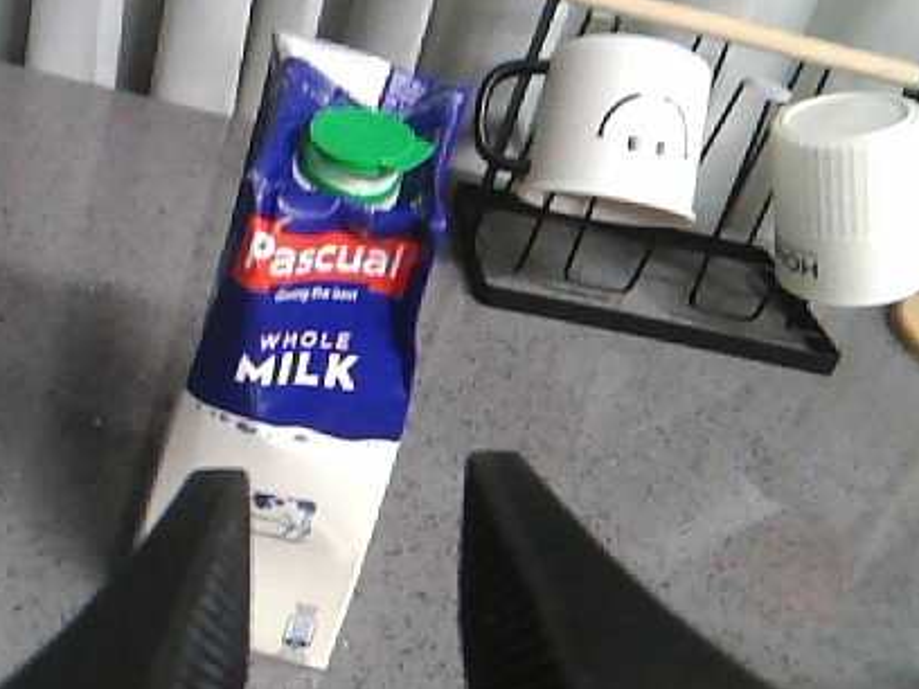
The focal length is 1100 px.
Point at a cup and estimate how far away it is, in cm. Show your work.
Location: (848, 151)
Edges: (847, 93), (854, 304)
Span in the image = sqrt((854 - 847)^2 + (304 - 93)^2) = 211 px
Actual span: about 11.8 cm
Distance = focal length * actual span / span in the image = 1100 * 11.8 / 211 = 61.5 cm
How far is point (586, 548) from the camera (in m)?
0.09
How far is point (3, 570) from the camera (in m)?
0.39
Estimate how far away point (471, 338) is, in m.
0.60
